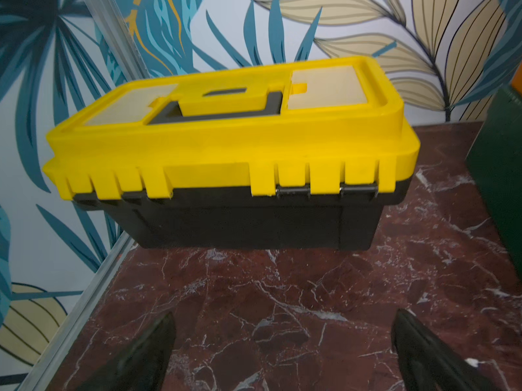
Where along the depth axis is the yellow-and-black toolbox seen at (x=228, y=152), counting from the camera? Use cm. 18.8 cm.
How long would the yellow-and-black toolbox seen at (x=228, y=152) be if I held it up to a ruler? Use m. 0.336 m.
